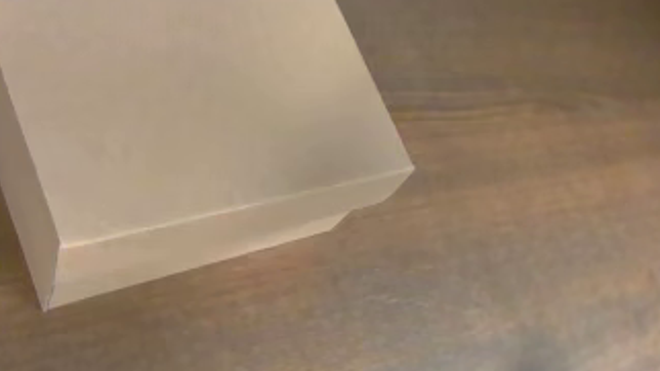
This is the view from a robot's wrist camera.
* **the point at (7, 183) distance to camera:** 36.1 cm
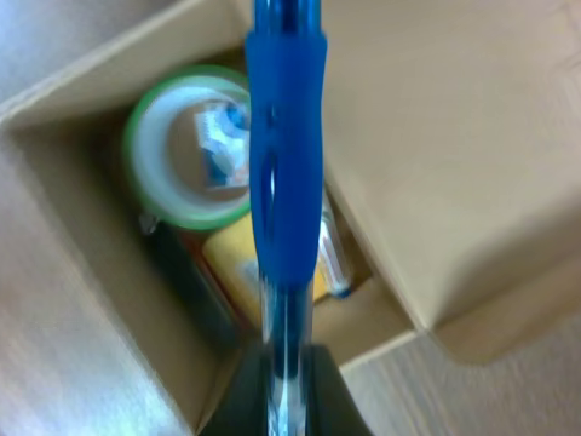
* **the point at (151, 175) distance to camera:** 24.1 cm
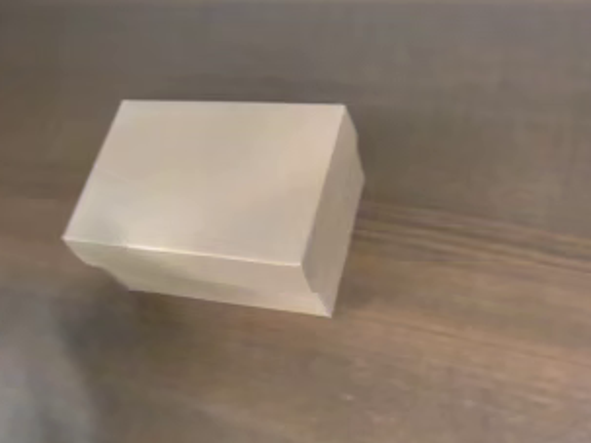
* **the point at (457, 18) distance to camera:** 62.8 cm
